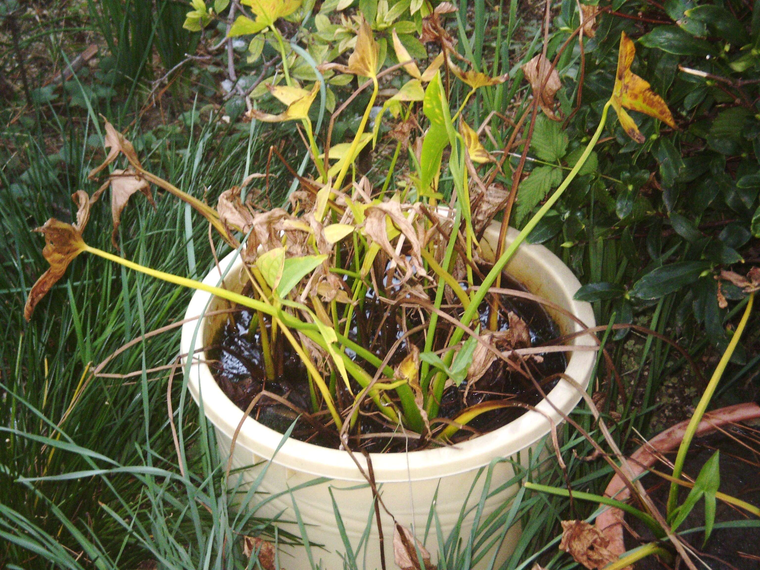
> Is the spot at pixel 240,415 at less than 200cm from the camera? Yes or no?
yes
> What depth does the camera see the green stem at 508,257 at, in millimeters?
813mm
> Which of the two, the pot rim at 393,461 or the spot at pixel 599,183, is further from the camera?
the spot at pixel 599,183
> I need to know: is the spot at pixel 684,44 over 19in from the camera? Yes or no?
yes
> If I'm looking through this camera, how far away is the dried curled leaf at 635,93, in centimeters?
73.9cm
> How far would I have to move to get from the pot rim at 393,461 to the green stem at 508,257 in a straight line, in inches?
8.1in
